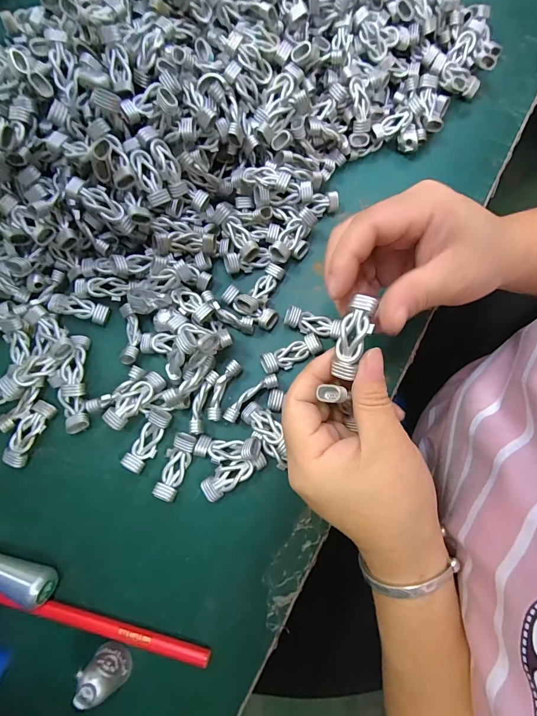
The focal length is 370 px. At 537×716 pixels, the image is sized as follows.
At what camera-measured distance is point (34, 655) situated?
250 mm

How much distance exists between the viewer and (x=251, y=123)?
27.7 cm

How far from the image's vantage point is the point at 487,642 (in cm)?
16.5

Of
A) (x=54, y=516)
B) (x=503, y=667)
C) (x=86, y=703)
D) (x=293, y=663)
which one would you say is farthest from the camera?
(x=293, y=663)

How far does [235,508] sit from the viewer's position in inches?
10.09

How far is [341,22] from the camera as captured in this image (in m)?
0.276

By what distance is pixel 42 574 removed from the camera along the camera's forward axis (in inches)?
9.43

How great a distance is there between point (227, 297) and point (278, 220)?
73 mm

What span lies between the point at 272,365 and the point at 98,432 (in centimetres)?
13.4

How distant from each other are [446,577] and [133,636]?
0.192 metres

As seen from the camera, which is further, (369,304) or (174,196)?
(174,196)

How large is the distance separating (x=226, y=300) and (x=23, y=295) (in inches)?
5.94

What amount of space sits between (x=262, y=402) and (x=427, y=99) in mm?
283

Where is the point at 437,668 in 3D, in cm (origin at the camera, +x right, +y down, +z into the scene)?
(8.5, 15.5, 18.1)

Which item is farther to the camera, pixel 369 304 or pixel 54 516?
pixel 54 516

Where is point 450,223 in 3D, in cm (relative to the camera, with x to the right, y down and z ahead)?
(9.6, -7.1, 18.5)

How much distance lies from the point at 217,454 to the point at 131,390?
0.075 m

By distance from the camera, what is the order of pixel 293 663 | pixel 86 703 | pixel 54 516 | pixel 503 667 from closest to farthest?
pixel 503 667
pixel 86 703
pixel 54 516
pixel 293 663

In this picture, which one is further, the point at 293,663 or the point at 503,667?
the point at 293,663

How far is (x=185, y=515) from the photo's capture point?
0.255 metres

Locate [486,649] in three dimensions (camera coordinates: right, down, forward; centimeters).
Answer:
(10.0, 13.3, 16.4)

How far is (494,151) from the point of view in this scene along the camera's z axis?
0.969 ft

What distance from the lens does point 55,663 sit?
0.817ft
